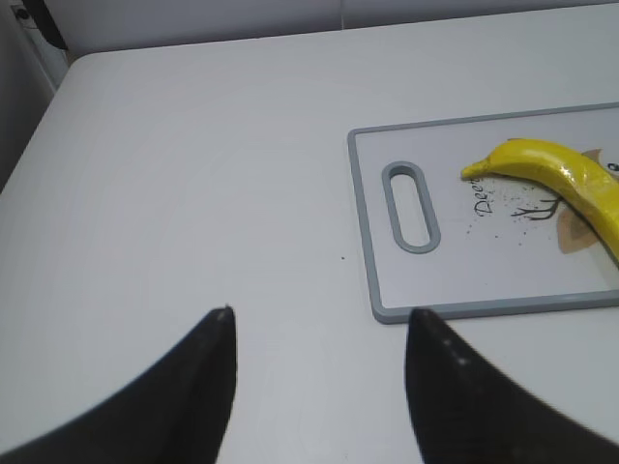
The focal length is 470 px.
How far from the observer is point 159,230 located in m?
0.46

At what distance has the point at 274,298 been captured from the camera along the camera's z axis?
393mm

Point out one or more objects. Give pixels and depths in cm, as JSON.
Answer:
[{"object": "banana", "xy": [566, 179], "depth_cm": 40.5}]

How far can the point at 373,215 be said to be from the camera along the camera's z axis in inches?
17.15

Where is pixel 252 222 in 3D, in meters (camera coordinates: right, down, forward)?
(-0.056, 0.005, 0.449)

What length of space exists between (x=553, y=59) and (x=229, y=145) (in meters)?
0.39

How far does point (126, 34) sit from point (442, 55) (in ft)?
1.44

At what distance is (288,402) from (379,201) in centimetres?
19.9

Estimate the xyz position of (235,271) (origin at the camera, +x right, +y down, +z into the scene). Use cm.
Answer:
(-6.7, 4.7, 41.5)

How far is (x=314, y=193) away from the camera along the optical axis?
18.32 inches

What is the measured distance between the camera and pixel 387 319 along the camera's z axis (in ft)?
1.21

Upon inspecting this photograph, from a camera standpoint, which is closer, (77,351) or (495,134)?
(77,351)

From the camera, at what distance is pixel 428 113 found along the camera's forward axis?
526 mm

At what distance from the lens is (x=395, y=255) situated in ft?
1.32

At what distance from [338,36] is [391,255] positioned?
0.38 m

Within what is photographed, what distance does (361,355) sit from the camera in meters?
0.35

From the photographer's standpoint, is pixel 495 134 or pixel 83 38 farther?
pixel 83 38

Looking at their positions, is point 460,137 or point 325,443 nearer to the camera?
point 325,443
